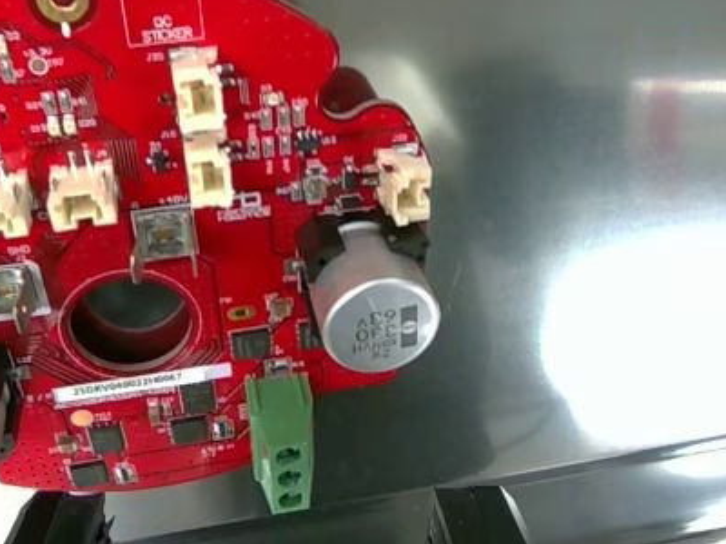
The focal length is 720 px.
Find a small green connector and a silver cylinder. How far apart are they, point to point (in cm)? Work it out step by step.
Small green connector: at (280, 419), depth ~ 11.0 cm
Silver cylinder: at (371, 307), depth ~ 9.1 cm
Difference across the image ~ 2.4 cm
Depth difference = 11.0 - 9.1 = 1.9 cm
Total distance = sqrt(difference across the image**2 + depth difference**2) = sqrt(2.4**2 + 1.9**2) = 3.1 cm
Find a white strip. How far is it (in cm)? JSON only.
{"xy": [149, 383], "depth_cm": 11.3}
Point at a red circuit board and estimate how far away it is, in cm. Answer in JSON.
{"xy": [289, 142], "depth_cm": 9.6}
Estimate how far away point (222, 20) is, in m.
0.087
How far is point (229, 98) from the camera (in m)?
0.092
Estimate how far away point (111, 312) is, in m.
0.111
